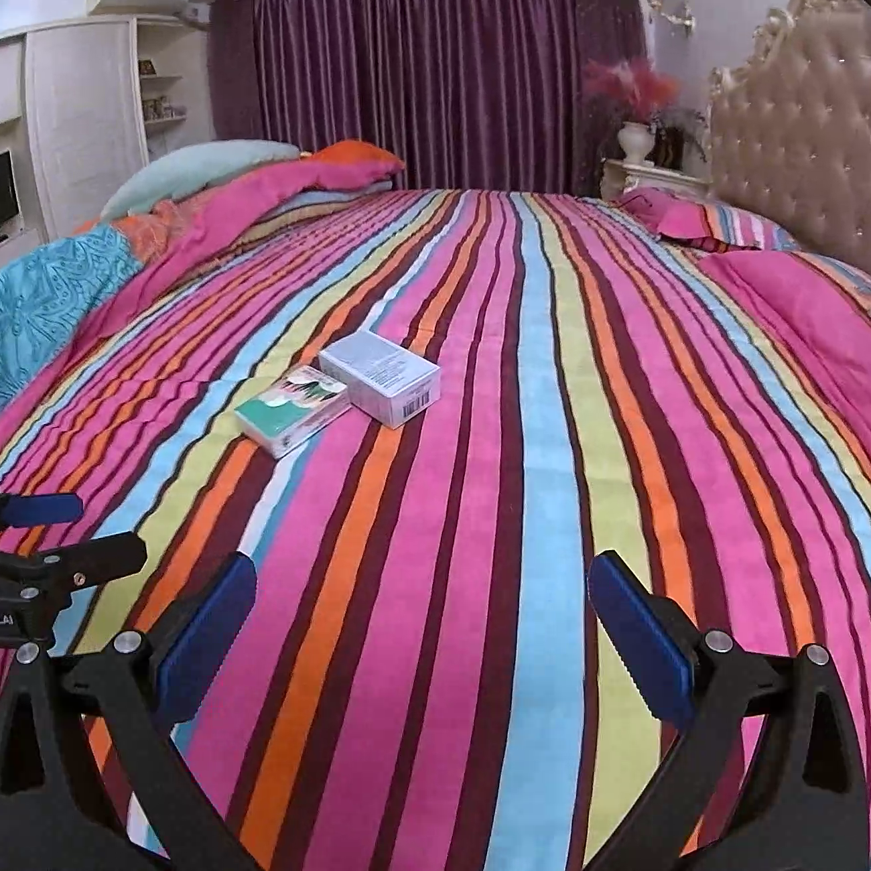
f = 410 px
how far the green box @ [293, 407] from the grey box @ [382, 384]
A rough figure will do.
Estimated: 6 cm.

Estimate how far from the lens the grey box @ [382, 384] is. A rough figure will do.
The depth is 26 cm.

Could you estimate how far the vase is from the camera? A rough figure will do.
Roughly 126 cm from the viewpoint.

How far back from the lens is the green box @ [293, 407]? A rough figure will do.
26 cm from the camera.

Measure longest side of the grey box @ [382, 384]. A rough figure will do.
About 9 cm.

